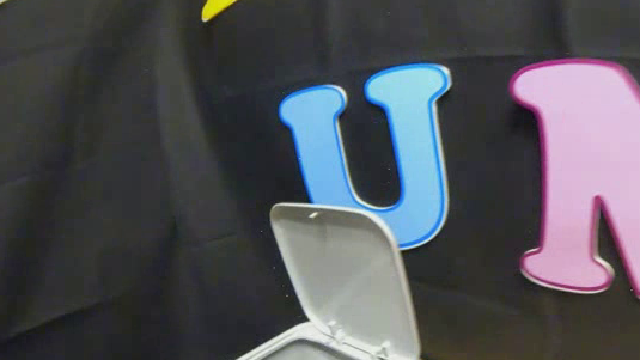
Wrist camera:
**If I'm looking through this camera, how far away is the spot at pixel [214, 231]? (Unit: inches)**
Maybe 42.3 in.

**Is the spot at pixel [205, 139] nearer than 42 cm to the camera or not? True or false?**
false

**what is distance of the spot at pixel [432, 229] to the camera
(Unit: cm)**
Approximately 54.3 cm.

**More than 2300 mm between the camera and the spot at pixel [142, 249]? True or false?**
false

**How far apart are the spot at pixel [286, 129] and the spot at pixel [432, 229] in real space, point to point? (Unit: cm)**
~37.1 cm

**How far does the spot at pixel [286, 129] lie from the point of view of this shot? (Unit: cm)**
Approximately 75.4 cm.

